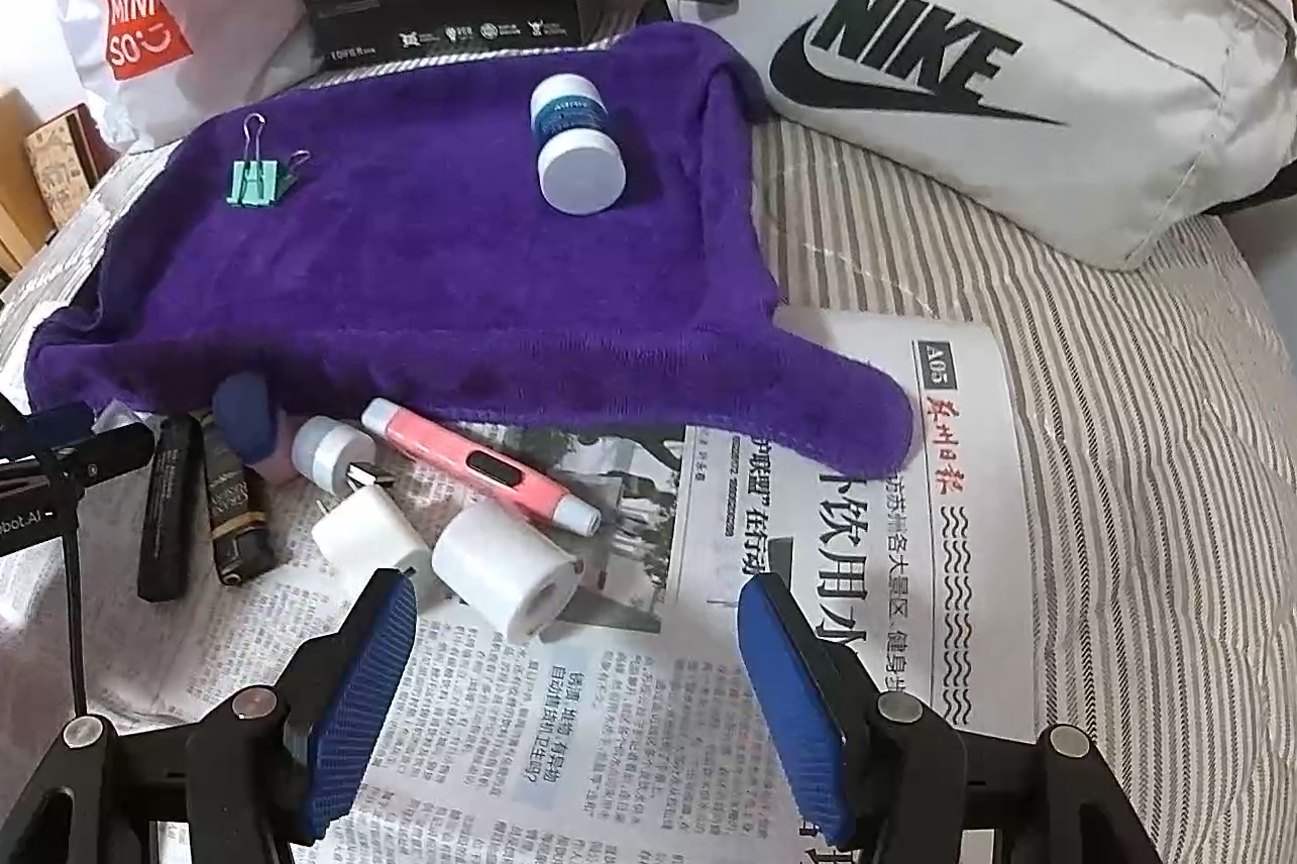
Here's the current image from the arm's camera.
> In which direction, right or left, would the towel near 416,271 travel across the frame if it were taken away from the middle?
left
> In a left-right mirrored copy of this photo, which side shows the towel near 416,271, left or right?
right
